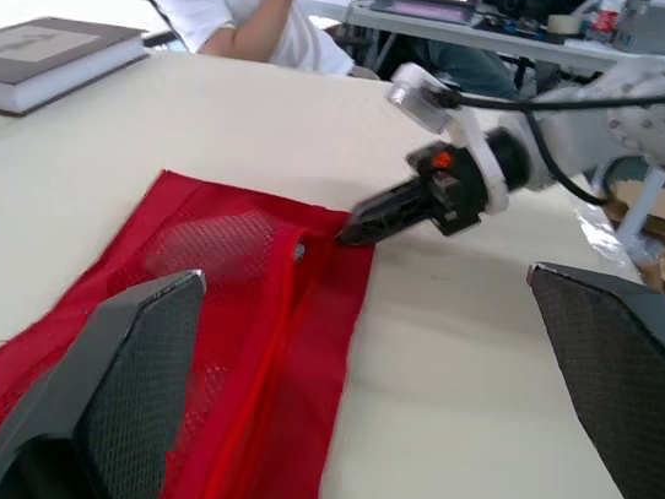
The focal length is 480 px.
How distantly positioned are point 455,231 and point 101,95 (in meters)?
0.450

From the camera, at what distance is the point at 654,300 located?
0.242ft

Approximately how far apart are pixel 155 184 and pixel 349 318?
198 mm

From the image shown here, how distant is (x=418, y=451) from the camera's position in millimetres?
222

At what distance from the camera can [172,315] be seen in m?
0.085

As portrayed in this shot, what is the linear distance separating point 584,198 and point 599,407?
0.289 meters

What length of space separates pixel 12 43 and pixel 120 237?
424mm

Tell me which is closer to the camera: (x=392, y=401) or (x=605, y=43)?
(x=392, y=401)

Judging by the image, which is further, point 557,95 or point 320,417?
point 557,95

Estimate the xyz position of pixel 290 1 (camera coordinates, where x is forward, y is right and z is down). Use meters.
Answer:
(0.980, -0.088, -0.516)

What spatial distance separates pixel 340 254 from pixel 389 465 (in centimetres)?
15.4

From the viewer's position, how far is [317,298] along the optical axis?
0.968ft

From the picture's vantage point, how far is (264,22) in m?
0.964

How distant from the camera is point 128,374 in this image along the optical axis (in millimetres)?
67

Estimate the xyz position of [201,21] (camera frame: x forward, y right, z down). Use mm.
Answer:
(954, -266, -463)

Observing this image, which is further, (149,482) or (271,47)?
(271,47)

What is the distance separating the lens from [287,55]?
111.9 centimetres

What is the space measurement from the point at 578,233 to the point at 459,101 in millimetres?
180

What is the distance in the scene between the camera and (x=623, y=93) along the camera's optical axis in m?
0.289

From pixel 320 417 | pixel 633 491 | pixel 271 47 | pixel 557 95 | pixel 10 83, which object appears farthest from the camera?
pixel 271 47

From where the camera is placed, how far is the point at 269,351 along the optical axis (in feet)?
0.805

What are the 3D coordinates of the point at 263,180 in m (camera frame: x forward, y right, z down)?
(0.409, -0.059, -0.058)

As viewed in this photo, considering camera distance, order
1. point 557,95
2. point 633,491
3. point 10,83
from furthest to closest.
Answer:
point 10,83 > point 557,95 > point 633,491
